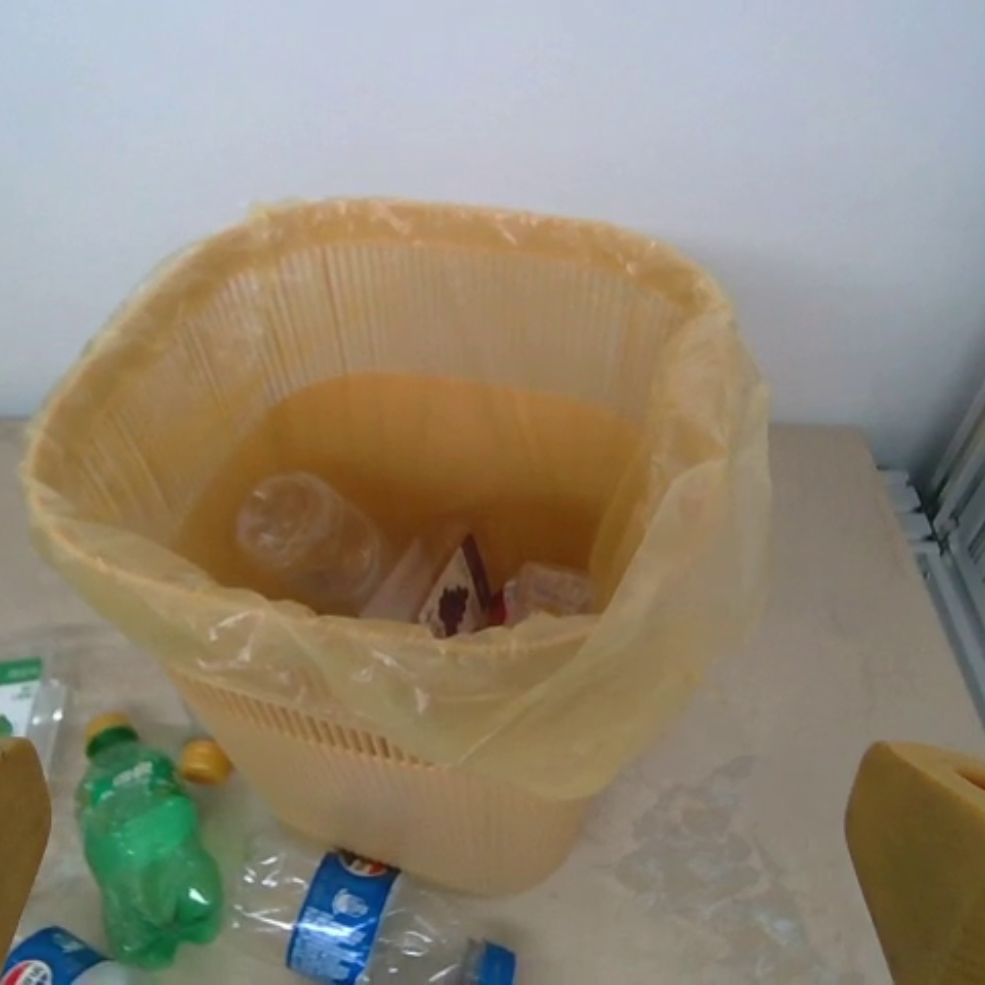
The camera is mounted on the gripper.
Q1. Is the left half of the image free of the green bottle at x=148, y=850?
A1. no

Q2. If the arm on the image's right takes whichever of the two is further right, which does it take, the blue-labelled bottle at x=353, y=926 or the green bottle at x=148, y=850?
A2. the blue-labelled bottle

